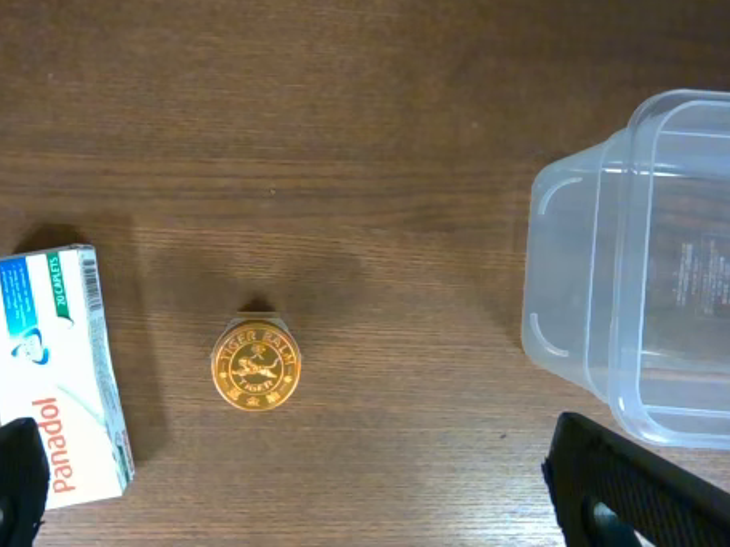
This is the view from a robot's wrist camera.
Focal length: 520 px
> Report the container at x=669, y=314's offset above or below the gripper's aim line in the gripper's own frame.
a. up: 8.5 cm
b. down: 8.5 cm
b. down: 8.5 cm
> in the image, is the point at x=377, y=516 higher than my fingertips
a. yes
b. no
b. no
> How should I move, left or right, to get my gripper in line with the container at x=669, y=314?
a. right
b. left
a. right
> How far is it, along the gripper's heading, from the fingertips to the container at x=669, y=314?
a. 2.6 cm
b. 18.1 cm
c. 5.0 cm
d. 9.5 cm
b. 18.1 cm
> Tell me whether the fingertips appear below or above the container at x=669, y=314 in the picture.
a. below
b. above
a. below
